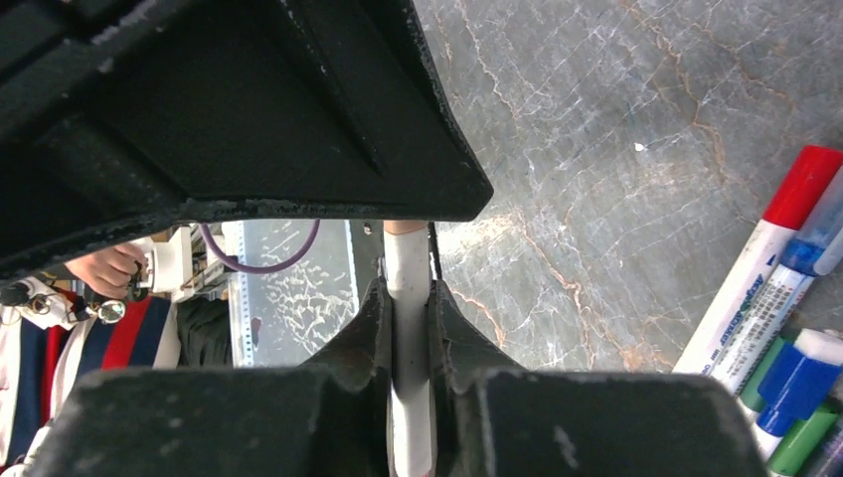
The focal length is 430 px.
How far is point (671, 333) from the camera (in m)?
0.201
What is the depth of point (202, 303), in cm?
98.4
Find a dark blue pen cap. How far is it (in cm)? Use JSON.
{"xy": [803, 373], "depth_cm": 14.9}
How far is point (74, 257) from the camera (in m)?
0.061
